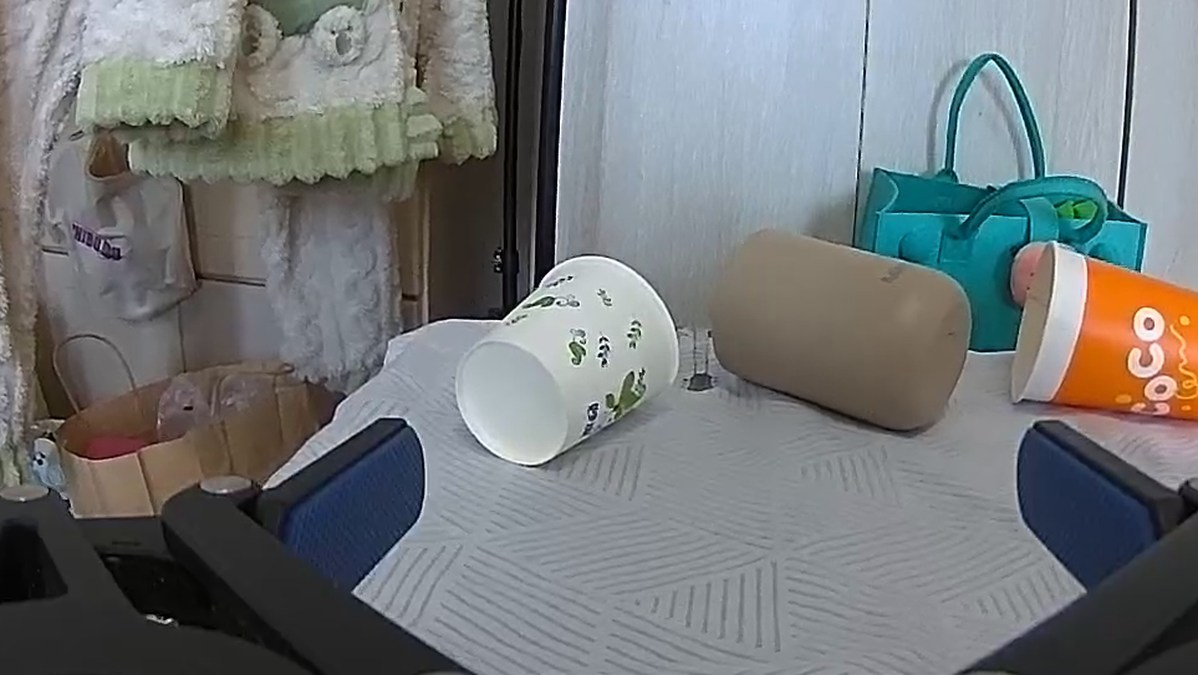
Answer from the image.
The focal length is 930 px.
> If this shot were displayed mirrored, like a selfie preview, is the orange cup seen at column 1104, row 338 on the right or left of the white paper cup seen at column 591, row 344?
Left
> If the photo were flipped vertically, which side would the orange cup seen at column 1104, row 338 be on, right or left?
Right
